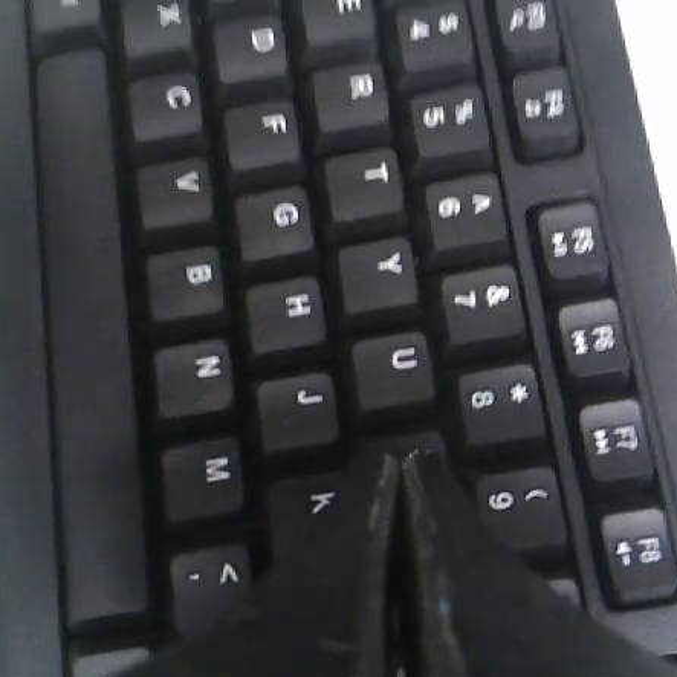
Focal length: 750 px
How far would my fingertips travel in a straight line to get to the keyboard at pixel (285, 229)? In mm, please. Roughly is fine. 65 millimeters
